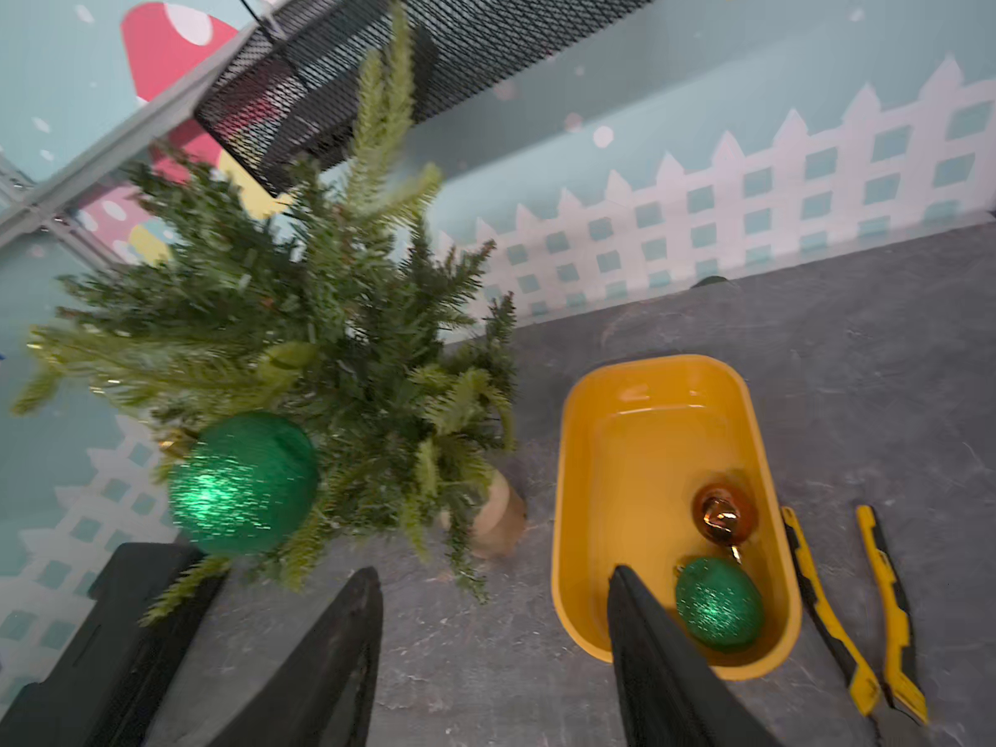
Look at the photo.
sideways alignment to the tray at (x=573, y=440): 7 centimeters right.
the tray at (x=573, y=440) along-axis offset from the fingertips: 28 centimeters.
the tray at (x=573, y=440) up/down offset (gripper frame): 16 centimeters down.
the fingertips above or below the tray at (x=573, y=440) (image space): Below.
